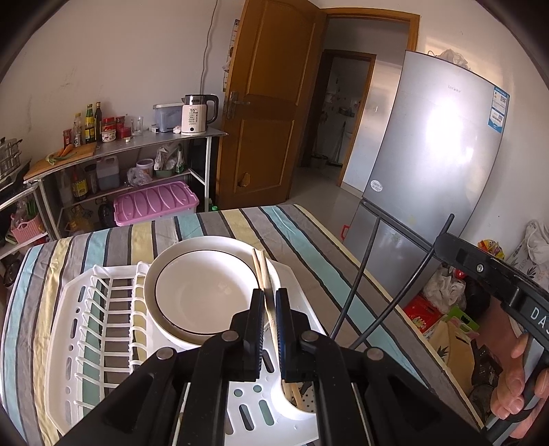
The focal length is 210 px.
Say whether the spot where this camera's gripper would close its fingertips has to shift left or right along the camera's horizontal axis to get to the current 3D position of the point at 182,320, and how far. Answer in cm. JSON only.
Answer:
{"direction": "left", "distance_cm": 9.0}

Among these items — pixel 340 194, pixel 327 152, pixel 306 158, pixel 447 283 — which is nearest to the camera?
pixel 447 283

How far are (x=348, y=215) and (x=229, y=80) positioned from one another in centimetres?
176.5

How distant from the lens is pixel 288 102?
1367 millimetres

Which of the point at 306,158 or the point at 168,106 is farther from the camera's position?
the point at 306,158

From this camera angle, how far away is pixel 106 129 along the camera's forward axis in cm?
84.7

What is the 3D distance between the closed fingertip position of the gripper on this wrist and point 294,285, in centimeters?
20.0

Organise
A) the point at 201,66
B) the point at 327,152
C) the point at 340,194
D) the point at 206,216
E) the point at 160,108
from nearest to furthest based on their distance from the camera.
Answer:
the point at 206,216
the point at 160,108
the point at 201,66
the point at 340,194
the point at 327,152

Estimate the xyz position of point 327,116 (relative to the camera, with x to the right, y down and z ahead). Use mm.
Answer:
(922, -2079, 3010)

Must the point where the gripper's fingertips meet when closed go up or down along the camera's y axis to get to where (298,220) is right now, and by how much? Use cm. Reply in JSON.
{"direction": "up", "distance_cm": 8.4}

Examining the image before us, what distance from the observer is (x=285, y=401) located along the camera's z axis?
5.79 inches

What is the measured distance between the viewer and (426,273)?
0.752 meters

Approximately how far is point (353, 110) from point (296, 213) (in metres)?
3.520

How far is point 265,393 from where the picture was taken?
194mm

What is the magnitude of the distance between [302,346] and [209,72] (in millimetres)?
1735

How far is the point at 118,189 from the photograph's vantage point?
107.2 centimetres

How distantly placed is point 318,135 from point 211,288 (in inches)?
137.71

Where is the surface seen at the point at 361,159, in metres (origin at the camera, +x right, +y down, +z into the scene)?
(1.177, -1.075, 2.470)

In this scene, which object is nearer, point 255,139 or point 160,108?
point 160,108

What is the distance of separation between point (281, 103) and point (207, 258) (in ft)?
4.960

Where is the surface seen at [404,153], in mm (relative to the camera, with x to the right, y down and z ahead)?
(537, -353, 684)

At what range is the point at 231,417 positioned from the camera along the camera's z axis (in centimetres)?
16.4

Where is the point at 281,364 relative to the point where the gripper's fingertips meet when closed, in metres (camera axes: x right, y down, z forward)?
(0.004, 0.013, -0.059)

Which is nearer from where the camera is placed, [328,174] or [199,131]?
[199,131]

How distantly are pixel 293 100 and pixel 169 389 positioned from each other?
1.770 metres

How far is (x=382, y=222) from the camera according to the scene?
86.0 cm

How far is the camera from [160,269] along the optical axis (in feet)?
0.726
